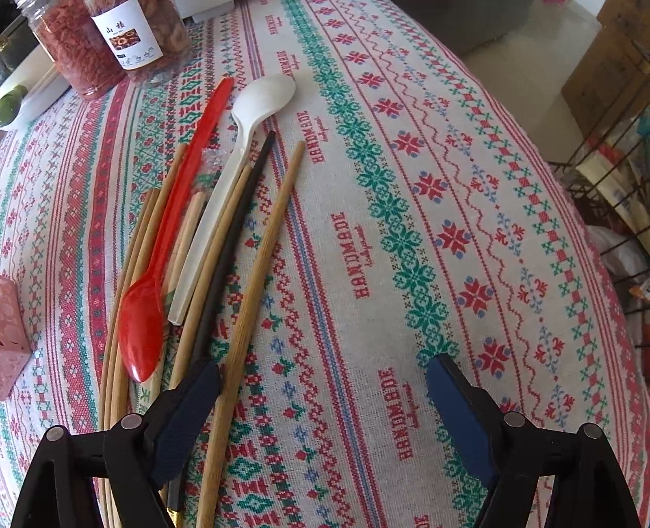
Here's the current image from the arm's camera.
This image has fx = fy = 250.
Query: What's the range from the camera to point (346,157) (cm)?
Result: 14.4 centimeters
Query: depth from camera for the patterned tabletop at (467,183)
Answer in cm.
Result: 13.7 centimeters
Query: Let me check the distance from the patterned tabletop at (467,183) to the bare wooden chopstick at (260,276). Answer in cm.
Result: 11.3 centimeters
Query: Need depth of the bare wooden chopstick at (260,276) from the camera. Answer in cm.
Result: 12.7 centimeters
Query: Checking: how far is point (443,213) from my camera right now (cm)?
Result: 13.3 centimeters
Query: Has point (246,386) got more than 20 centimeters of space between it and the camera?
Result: no
